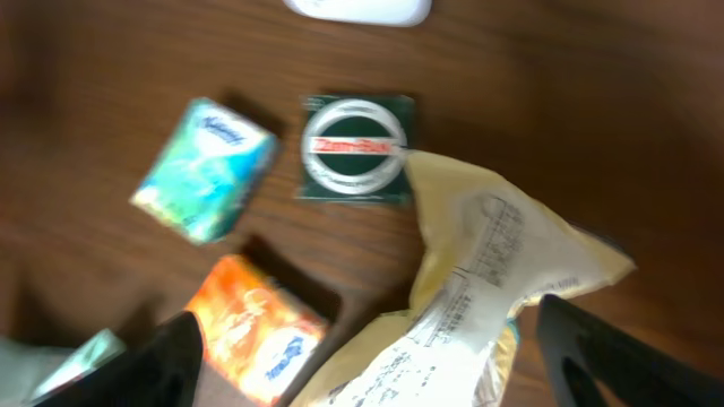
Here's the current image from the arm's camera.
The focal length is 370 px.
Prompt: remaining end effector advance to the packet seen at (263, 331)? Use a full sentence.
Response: Measured along the approach axis, the fingertips are short of the packet seen at (263, 331) by 7.8 centimeters.

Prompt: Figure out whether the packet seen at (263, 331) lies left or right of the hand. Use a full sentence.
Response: To bring the tool in line with the packet seen at (263, 331), nudge it left.

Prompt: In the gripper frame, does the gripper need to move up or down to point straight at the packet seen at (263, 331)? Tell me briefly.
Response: It's down.

